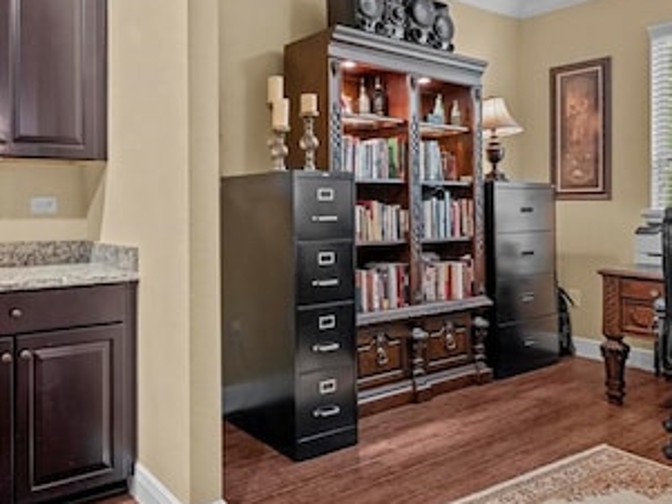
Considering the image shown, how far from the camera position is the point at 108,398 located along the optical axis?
89.2 inches

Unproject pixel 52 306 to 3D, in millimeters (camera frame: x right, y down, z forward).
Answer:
(-1075, 207, 2084)

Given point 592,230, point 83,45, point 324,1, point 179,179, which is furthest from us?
point 592,230

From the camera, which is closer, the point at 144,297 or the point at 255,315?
the point at 144,297

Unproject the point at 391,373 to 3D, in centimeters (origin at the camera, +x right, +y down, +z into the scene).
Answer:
(28, 69, 362)

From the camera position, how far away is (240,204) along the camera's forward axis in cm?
306

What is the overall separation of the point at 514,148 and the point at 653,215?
51.8 inches

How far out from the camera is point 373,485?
2.65 m

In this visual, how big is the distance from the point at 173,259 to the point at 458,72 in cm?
261

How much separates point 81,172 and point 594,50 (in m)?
3.95

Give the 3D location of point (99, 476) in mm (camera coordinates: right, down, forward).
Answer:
(-939, 874, 2255)

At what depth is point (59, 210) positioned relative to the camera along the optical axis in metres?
2.63

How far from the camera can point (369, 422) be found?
3372 millimetres

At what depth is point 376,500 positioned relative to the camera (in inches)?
99.0

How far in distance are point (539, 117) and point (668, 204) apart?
1.15 meters

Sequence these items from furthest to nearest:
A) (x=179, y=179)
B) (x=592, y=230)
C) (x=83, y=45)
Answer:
(x=592, y=230) > (x=83, y=45) > (x=179, y=179)

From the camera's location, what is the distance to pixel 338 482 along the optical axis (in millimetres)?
2646

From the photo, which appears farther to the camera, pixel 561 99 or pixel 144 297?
pixel 561 99

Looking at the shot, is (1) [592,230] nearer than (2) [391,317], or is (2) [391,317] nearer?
(2) [391,317]

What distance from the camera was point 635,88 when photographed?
4568mm

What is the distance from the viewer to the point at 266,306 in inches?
117

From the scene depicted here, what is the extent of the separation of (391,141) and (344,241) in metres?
1.02

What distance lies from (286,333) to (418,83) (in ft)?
6.18
